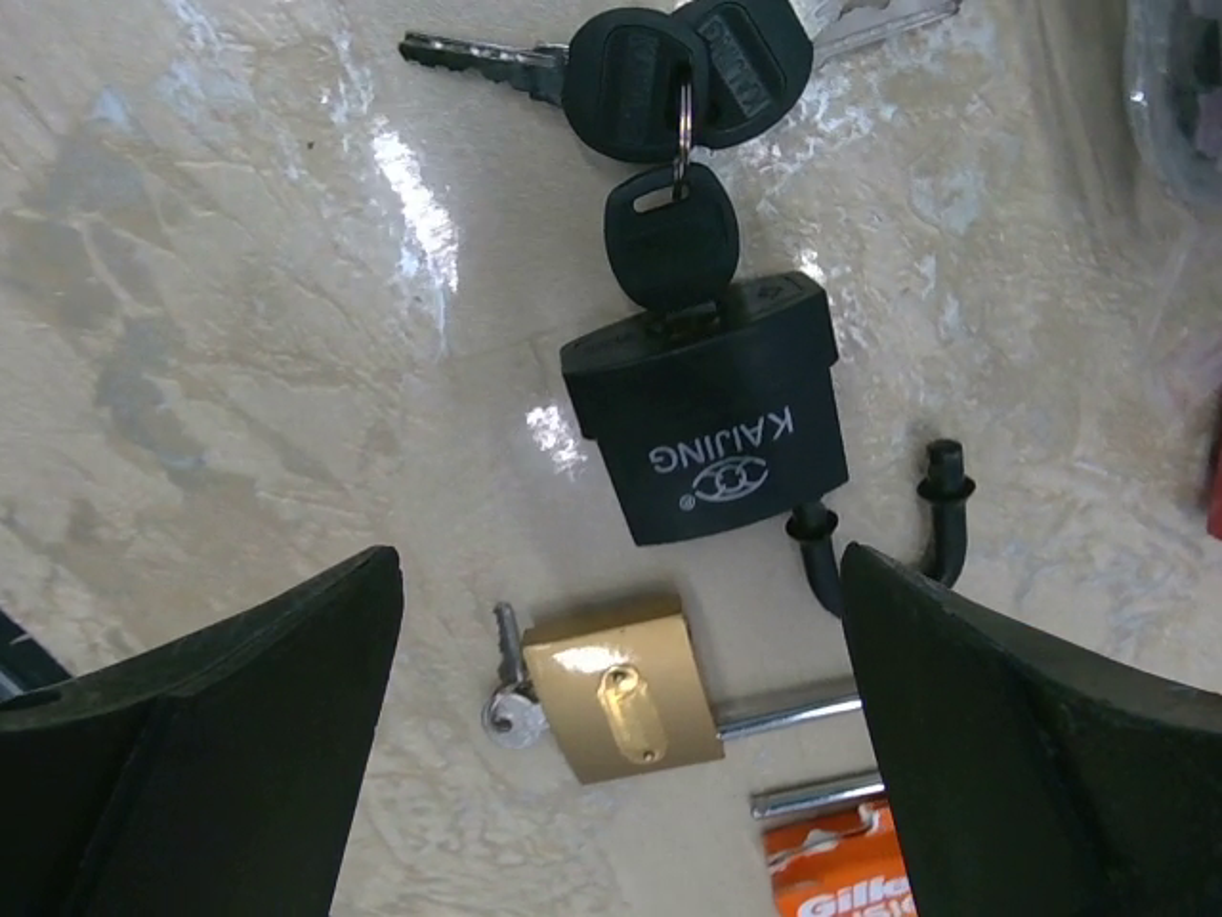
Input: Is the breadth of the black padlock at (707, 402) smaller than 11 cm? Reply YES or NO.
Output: YES.
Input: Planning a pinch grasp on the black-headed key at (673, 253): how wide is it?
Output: About 2.7 cm.
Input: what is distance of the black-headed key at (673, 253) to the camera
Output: About 15.1 cm.
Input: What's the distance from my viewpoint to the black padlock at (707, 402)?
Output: About 15.4 cm.
